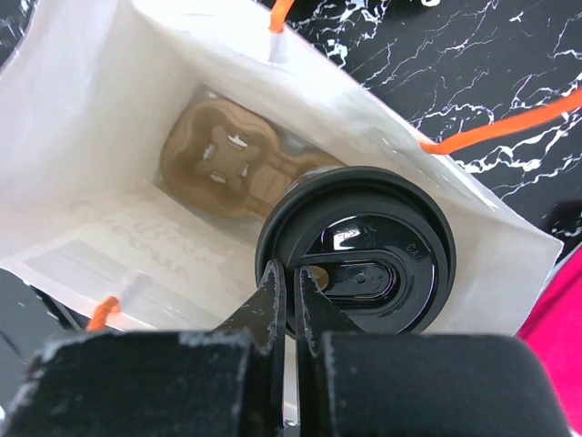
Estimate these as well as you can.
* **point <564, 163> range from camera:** 40.9 cm
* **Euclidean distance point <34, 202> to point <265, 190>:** 20.7 cm
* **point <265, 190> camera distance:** 35.6 cm
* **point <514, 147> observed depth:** 40.3 cm
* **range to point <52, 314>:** 40.7 cm
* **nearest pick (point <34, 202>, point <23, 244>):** point <23, 244>
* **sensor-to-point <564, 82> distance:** 39.4 cm
